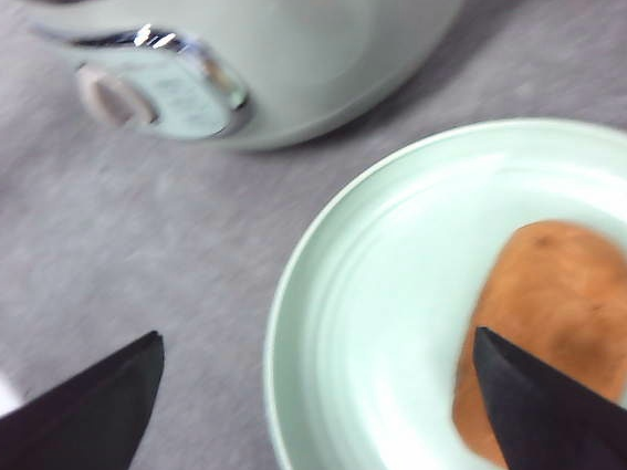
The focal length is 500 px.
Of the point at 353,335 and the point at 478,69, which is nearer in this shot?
the point at 353,335

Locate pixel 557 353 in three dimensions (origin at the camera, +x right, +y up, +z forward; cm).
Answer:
(7.6, -3.7, 15.7)

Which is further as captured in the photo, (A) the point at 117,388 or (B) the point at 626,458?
(A) the point at 117,388

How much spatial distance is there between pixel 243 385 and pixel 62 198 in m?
0.21

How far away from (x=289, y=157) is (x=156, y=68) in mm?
104

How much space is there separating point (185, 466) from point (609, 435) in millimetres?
222

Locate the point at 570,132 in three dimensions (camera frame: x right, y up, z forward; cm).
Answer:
(10.9, 4.4, 21.2)

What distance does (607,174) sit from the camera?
210mm

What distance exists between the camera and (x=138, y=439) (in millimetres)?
112

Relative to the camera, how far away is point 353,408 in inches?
9.00

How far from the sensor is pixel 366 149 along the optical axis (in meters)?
0.28

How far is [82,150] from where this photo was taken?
38.1 centimetres

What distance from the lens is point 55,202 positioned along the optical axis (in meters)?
0.37

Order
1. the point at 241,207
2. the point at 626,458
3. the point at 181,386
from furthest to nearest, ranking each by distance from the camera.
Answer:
1. the point at 241,207
2. the point at 181,386
3. the point at 626,458

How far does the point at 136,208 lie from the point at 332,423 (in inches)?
7.63

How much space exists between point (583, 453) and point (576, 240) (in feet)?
0.35

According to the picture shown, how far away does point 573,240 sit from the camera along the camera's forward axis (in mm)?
174

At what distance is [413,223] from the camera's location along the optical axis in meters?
0.24

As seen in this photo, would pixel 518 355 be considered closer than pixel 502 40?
Yes

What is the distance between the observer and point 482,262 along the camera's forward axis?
22.9cm

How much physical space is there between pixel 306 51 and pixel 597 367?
0.535ft

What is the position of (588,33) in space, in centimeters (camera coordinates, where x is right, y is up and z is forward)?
(14.1, 10.3, 25.3)

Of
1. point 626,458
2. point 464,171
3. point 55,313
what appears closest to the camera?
point 626,458
